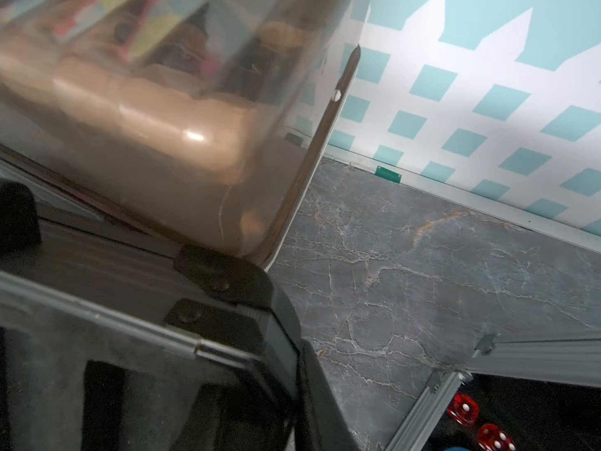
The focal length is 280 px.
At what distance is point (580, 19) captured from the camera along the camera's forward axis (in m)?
0.221

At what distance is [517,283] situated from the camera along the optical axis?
0.311m

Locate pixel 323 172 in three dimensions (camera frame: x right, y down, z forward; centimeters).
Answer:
(2.5, -5.9, 33.0)

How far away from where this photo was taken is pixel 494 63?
257 millimetres

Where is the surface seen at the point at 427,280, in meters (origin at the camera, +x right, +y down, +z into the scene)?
(0.122, 0.049, 0.297)

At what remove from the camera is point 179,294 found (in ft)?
0.242

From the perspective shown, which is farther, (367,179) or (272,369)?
(367,179)

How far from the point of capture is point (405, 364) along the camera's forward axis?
0.263 meters

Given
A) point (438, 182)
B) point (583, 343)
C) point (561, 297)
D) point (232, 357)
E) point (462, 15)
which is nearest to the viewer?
point (232, 357)

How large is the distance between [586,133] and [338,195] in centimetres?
22.1

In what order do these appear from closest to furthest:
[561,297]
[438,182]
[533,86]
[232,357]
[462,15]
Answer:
[232,357], [462,15], [533,86], [561,297], [438,182]

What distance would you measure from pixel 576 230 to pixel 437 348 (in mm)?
230

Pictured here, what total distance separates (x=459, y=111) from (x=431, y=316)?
0.191 metres

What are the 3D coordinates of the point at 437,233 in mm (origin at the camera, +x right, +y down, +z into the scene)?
(142, 7, 320)

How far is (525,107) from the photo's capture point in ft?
0.923

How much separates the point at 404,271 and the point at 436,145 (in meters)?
0.146

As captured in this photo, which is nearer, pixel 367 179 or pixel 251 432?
pixel 251 432

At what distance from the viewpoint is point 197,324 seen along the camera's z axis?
67 millimetres

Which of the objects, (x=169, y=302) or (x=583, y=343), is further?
(x=583, y=343)

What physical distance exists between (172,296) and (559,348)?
212 millimetres

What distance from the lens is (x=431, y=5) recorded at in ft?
0.763

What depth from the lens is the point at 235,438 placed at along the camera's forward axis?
6.1cm

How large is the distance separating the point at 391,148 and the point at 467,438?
0.881 feet
